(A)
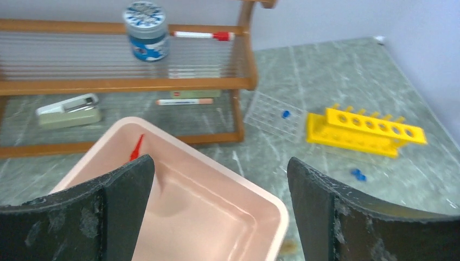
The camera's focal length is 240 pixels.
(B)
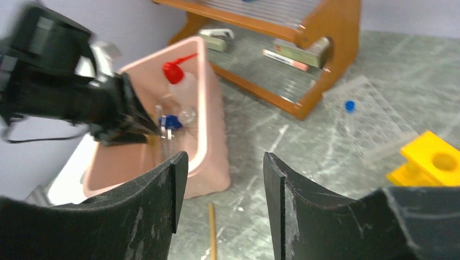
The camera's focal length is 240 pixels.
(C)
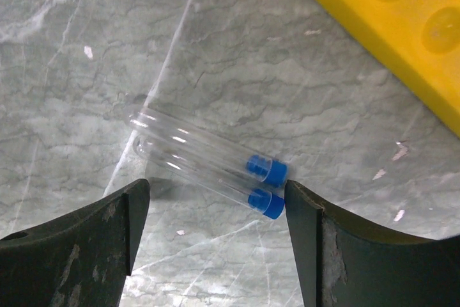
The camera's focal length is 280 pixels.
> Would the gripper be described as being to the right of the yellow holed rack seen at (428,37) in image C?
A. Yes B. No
B
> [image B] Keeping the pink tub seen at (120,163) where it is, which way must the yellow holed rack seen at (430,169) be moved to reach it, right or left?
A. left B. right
A
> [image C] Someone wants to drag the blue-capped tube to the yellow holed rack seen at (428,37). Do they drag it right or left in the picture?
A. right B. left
A
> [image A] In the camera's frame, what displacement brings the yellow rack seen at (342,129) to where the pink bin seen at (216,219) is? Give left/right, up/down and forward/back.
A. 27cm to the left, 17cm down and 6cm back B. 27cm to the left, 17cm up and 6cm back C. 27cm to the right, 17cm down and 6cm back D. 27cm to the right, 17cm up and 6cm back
A
